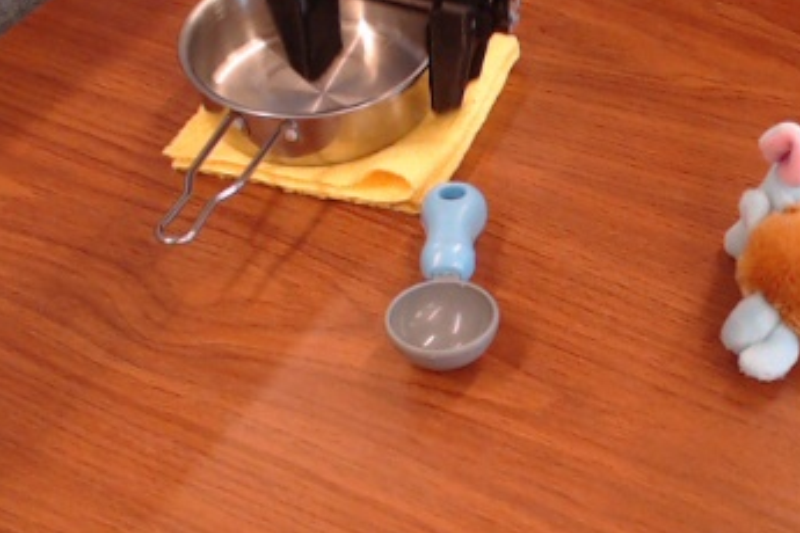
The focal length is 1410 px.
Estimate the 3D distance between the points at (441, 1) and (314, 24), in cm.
6.2
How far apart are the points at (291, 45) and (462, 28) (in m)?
0.07
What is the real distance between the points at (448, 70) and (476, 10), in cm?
2.5
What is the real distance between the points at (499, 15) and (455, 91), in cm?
3.6
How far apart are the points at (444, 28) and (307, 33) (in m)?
0.06
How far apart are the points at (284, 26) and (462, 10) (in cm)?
7.4
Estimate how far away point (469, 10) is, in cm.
48.1
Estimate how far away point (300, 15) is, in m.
0.50
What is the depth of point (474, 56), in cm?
52.3
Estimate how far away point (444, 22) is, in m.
0.48
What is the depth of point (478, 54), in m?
0.52
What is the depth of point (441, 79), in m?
0.51
